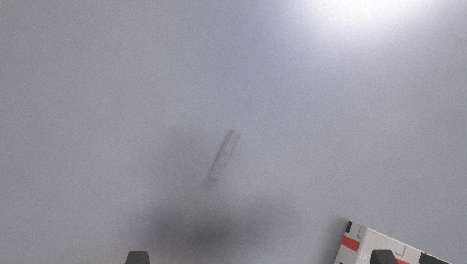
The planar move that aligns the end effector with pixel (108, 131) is 84 mm left and 16 mm up.
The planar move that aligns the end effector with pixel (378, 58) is 89 mm right and 48 mm up.
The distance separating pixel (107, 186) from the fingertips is 105 mm.
